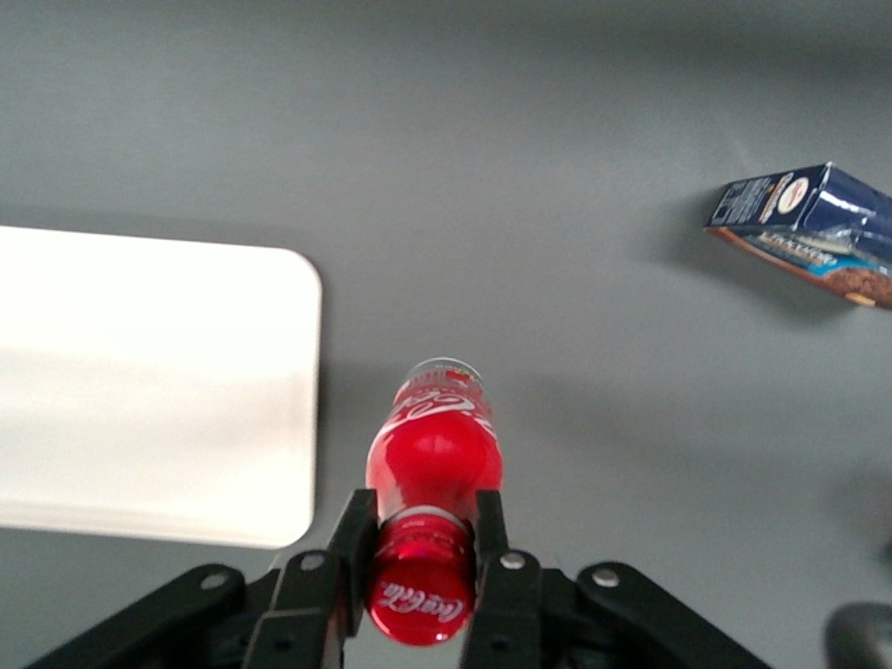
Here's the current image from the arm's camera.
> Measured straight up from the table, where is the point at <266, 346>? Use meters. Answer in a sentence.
Its height is 0.000 metres.
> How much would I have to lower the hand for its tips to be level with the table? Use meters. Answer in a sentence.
I'd estimate 0.311 metres.
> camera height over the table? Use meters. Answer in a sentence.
It's 0.455 metres up.
